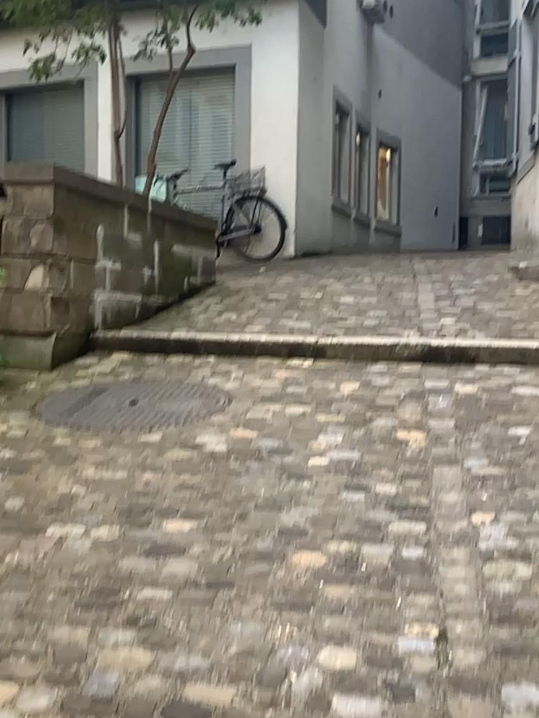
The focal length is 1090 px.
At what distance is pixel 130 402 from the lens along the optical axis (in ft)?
13.0

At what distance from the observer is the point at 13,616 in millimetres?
2372

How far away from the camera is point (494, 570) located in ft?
8.42

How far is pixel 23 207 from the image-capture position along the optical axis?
4711 millimetres

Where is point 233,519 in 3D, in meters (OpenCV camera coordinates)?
(-0.09, 0.42, 2.88)

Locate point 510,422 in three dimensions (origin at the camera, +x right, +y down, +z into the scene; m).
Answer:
(0.82, 0.22, 3.66)

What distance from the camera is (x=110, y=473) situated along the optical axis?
10.6ft

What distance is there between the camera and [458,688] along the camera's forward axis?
2083 mm

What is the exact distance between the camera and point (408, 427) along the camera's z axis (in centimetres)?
364

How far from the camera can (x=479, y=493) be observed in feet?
9.96

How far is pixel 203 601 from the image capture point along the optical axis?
7.98ft

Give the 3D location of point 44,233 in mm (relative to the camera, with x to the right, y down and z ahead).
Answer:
(-954, -535, 4701)
